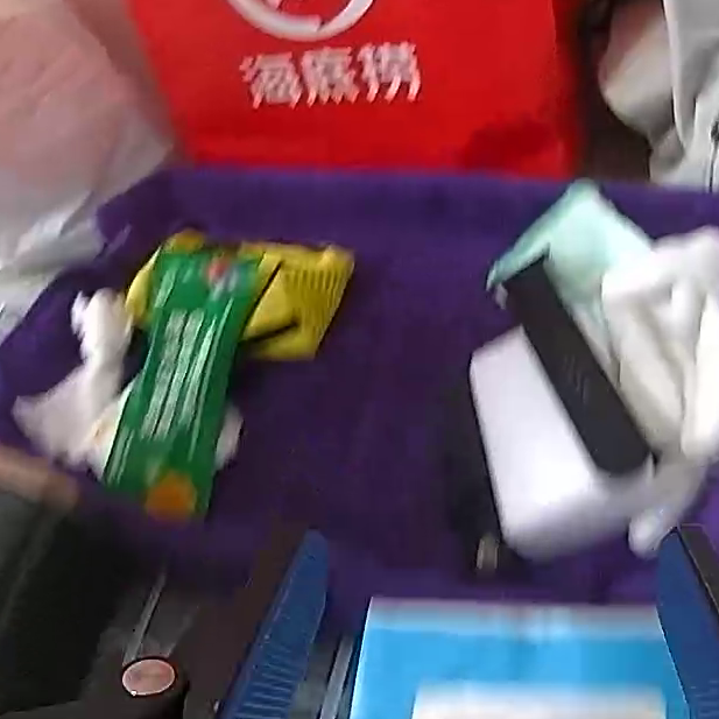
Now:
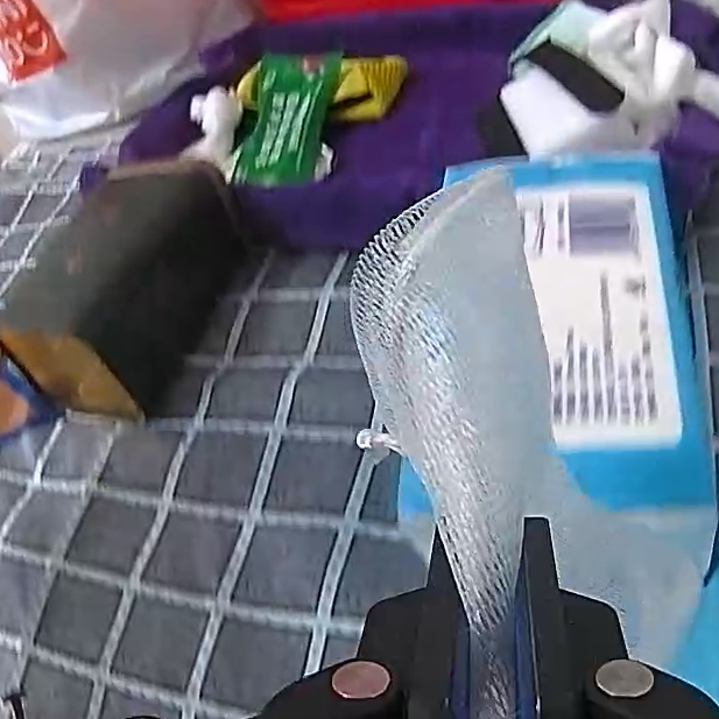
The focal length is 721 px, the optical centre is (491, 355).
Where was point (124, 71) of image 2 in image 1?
[13, 222]
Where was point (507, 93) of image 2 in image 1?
[480, 369]
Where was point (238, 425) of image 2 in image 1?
out of view
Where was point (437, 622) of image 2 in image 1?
on the gripper
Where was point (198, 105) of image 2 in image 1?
[80, 312]
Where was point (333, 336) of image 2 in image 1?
out of view
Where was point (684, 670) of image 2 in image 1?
out of view
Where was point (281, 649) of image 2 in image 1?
out of view
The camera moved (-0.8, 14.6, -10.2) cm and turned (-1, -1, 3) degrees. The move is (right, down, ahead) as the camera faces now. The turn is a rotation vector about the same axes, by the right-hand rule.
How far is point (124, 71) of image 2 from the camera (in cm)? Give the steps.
Match in image 1: (13, 222)
Lens distortion: too large to triangulate
Depth by eye ~ 46.1 cm
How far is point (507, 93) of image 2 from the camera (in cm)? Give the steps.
Match in image 1: (480, 369)
Lens distortion: too large to triangulate
Depth by eye ~ 37.9 cm
